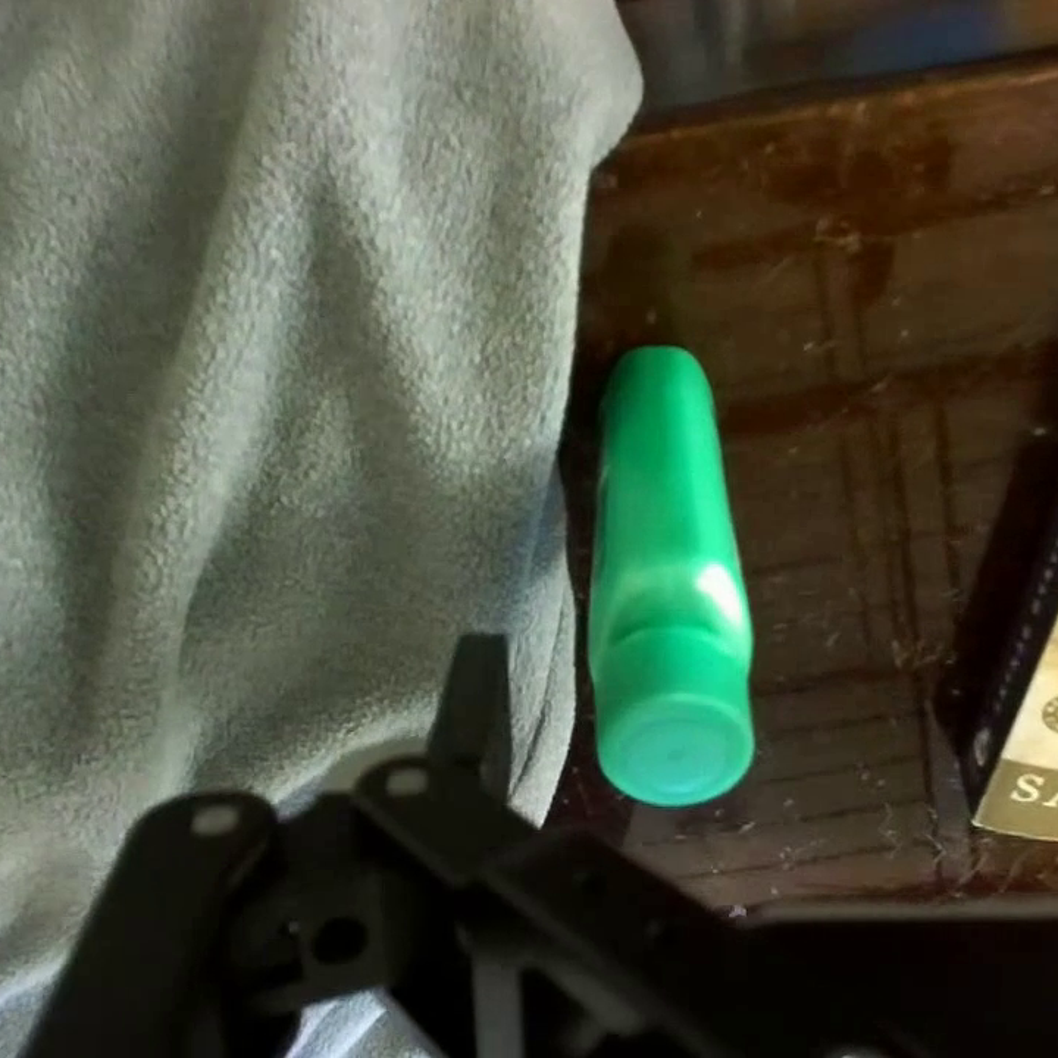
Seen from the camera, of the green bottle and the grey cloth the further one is the grey cloth.
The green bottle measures twenty-four millimetres across.
